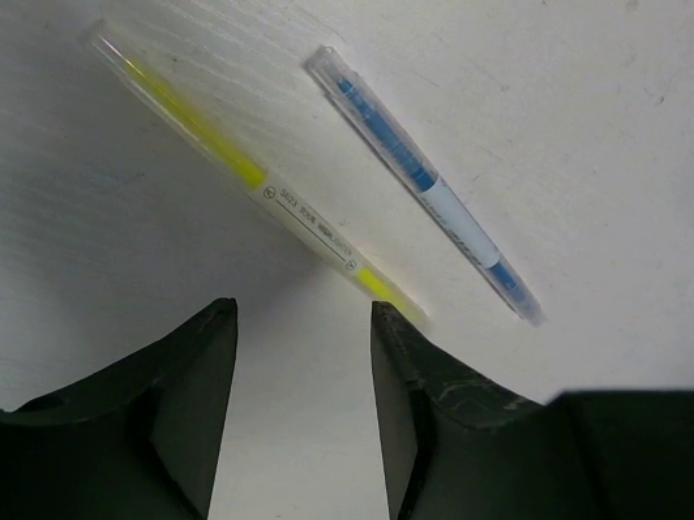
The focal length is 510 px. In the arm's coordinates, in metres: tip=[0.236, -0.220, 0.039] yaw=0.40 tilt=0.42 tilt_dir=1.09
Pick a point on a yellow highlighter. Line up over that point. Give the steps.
Yellow highlighter: pixel (261, 184)
Where the gripper would land: (278, 261)
Offset right in the image ~ -0.004 m
Offset up in the image ~ 0.029 m
Image right, in the arm's axes = (cos(yaw), sin(yaw)) = (cos(0.40), sin(0.40)) = (0.921, 0.389)
Image up, in the arm's axes = (-sin(yaw), cos(yaw)) = (-0.389, 0.921)
Move = offset right * image right + offset up * image up = -0.004 * (0.921, 0.389) + 0.029 * (-0.389, 0.921) = (-0.015, 0.025) m
Target = tip + move = (0.236, -0.220) + (-0.015, 0.025) = (0.221, -0.195) m
Length of the move = sqrt((-0.015)**2 + 0.025**2) = 0.029 m
Lined up already (within 0.02 m)? 0.029 >= 0.02, so no
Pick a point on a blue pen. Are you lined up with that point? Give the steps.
Blue pen: pixel (343, 85)
Where the gripper would land: (278, 261)
Offset right in the image ~ 0.019 m
Offset up in the image ~ 0.058 m
Image right, in the arm's axes = (cos(yaw), sin(yaw)) = (cos(0.40), sin(0.40)) = (0.921, 0.389)
Image up, in the arm's axes = (-sin(yaw), cos(yaw)) = (-0.389, 0.921)
Move = offset right * image right + offset up * image up = 0.019 * (0.921, 0.389) + 0.058 * (-0.389, 0.921) = (-0.005, 0.061) m
Target = tip + move = (0.236, -0.220) + (-0.005, 0.061) = (0.231, -0.159) m
Length of the move = sqrt((-0.005)**2 + 0.061**2) = 0.061 m
Lined up (within 0.02 m)? 0.061 >= 0.02, so no
